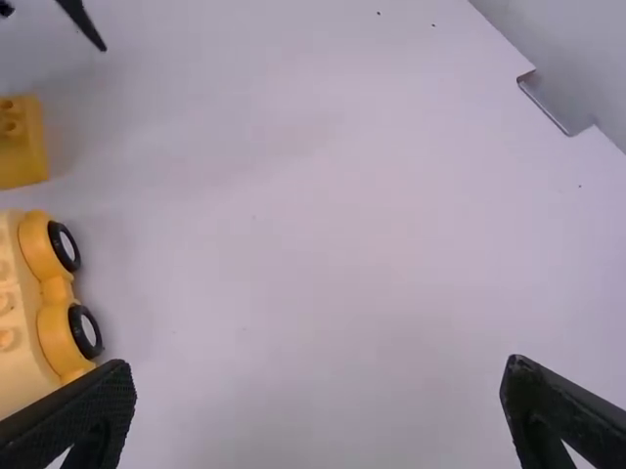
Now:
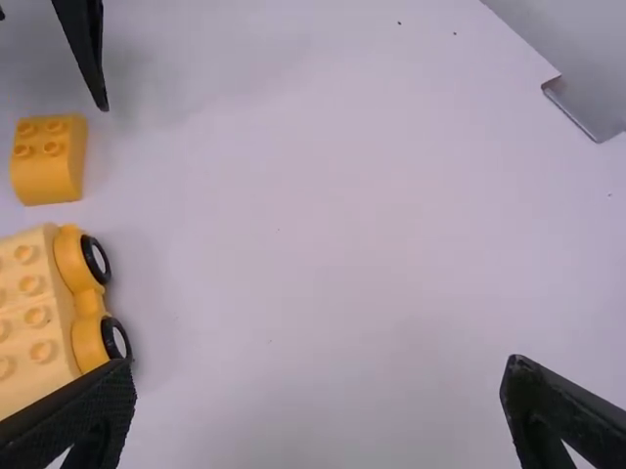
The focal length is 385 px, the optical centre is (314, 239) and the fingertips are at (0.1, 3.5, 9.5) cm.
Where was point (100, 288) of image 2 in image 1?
[68, 276]
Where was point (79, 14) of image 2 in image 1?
out of view
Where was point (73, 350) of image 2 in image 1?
[39, 338]
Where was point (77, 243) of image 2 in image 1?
[44, 229]
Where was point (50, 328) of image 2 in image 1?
[13, 315]
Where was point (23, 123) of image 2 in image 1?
out of view
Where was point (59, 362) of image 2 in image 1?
[22, 349]
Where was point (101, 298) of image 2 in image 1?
[69, 285]
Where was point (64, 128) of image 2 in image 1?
[22, 108]
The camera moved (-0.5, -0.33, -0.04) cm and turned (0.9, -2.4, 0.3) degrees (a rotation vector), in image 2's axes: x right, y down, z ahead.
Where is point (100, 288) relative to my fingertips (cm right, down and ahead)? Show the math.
In image 1: (68, 276)
Lens distortion: small
With the camera's turn undone = (68, 276) rotated by (-0.9, 2.4, -0.3) degrees = (90, 282)
Shift in x = 90 - 100 = -10 px
Pixels from centre = 90 - 314 = -224 px
Depth = (focal length * move right - pixels from centre * move ahead) / shift = (385 * (-0.5) - (-224) * (-0.04)) / (-10) = (-192.5 - 8.96) / (-10) = -201.46 / (-10) = 20.1 cm
Right of the camera = (x - centre x) * depth / focal length = (100 - 314) * 20.1 / 385 = -11.2 cm
Down from the camera = (y - centre y) * depth / focal length = (288 - 239) * 20.1 / 385 = 2.6 cm
From the fingertips = (right, down, depth) - fingertips = (-11.2, 2.6, 20.1) - (0.1, 3.5, 9.5) = (-11.3, -0.9, 10.6) cm
Between the fingers? no
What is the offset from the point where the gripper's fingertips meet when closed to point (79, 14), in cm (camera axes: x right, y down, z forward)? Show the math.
In image 1: out of view, so can't triangulate
Estimated depth: about 19.7 cm
Right of the camera: about -12.2 cm
Down from the camera: about -11.7 cm
From the fingertips = (right, down, depth) - fingertips = (-12.2, -11.7, 19.7) - (0.1, 3.5, 9.5) = (-12.3, -15.2, 10.2) cm
Between the fingers? no
